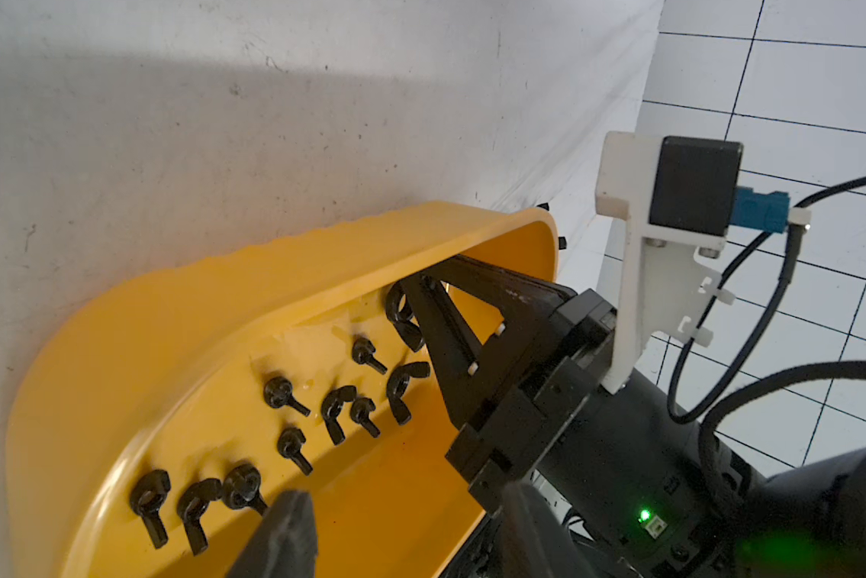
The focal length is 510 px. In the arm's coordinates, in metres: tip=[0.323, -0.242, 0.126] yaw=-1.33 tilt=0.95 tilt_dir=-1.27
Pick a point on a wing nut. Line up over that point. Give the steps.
Wing nut: pixel (398, 311)
Going straight down, the gripper lands at: (101, 309)
Error right in the image: about 0.129 m
Error up in the image: about -0.066 m
Image right, in the arm's axes = (cos(yaw), sin(yaw)) = (cos(-1.33), sin(-1.33)) = (0.238, -0.971)
Image up, in the arm's axes = (-sin(yaw), cos(yaw)) = (0.971, 0.238)
Move = error right * image right + error up * image up = 0.129 * (0.238, -0.971) + (-0.066) * (0.971, 0.238) = (-0.033, -0.141) m
Target = tip + move = (0.323, -0.242) + (-0.033, -0.141) = (0.290, -0.383) m
Distance to move = sqrt((-0.033)^2 + (-0.141)^2) = 0.145 m
Lined up before the move (within 0.02 m)? 0.145 >= 0.02, so no
